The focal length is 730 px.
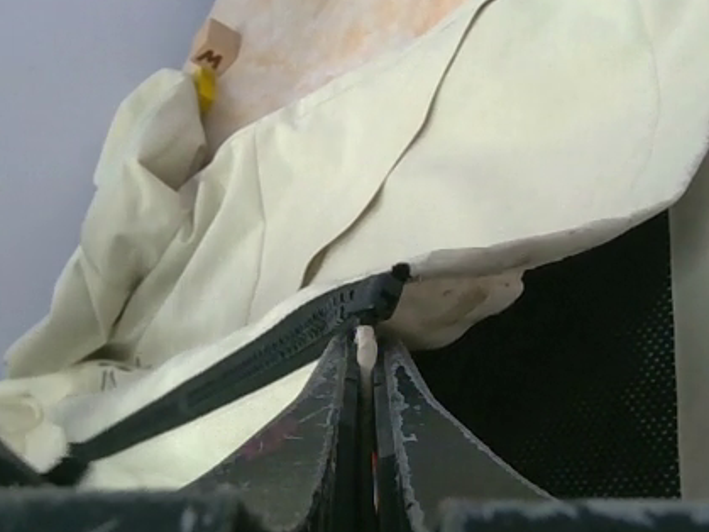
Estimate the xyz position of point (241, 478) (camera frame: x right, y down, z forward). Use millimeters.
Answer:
(-12, 23, 80)

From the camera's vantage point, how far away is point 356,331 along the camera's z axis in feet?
0.478

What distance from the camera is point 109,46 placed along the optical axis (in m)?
0.760

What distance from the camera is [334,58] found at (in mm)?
479

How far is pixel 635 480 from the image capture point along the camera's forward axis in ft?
0.691

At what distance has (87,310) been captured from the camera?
0.524 meters

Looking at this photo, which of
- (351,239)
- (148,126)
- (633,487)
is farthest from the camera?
(148,126)

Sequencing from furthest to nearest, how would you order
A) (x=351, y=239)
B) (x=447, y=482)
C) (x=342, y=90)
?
1. (x=342, y=90)
2. (x=351, y=239)
3. (x=447, y=482)

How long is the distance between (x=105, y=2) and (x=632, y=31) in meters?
0.624

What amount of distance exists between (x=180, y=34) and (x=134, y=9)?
5.2 centimetres

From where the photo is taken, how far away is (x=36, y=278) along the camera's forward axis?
0.785 meters

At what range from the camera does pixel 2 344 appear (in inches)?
30.91

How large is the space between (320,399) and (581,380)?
154 mm

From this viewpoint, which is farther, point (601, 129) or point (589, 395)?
point (601, 129)

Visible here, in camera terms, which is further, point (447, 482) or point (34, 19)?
point (34, 19)

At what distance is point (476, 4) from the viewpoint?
348 millimetres

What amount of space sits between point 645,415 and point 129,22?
70.0 centimetres

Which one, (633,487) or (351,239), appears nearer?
(633,487)

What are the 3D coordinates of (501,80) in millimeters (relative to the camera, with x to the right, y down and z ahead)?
(65, -82, 318)

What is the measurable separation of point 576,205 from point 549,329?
0.047m

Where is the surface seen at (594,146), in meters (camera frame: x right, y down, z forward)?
(0.090, -0.045, 0.268)

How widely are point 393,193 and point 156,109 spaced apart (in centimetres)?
27.5

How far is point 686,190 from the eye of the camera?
0.738 feet
